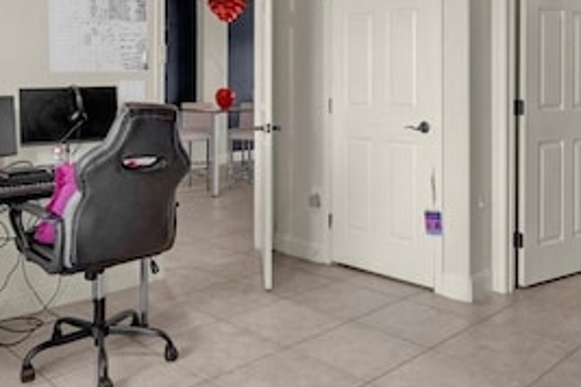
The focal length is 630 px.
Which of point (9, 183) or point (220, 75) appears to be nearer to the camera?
point (9, 183)

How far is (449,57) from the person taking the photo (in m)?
3.62

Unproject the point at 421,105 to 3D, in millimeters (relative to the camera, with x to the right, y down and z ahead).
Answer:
(791, -551, 3808)

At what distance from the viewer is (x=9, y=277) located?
3502 mm

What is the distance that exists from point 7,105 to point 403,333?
228 cm

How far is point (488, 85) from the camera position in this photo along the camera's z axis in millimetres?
3731

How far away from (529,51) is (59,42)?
8.99 ft

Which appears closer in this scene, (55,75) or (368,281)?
(55,75)

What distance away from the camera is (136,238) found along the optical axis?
2792 mm

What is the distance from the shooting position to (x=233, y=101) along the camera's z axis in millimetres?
7352

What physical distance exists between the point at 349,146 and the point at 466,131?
0.87 metres

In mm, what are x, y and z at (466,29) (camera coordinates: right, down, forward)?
(1009, -951, 3527)

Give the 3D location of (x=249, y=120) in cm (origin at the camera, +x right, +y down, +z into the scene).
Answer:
(-51, -92, 766)

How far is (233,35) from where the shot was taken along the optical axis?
8582 millimetres

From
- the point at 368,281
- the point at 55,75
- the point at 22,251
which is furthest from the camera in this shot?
the point at 368,281

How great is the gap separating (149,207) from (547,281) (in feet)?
8.46

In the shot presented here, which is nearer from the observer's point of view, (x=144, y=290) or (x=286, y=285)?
(x=144, y=290)

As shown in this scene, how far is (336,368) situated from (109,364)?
1.01m

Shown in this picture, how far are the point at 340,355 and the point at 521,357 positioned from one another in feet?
2.67

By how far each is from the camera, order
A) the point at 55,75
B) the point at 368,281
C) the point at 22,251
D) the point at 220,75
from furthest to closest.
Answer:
the point at 220,75, the point at 368,281, the point at 55,75, the point at 22,251

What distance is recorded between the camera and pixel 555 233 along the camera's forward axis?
4.04m

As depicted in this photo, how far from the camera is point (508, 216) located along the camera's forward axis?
3820mm

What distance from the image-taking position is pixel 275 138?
4.72m
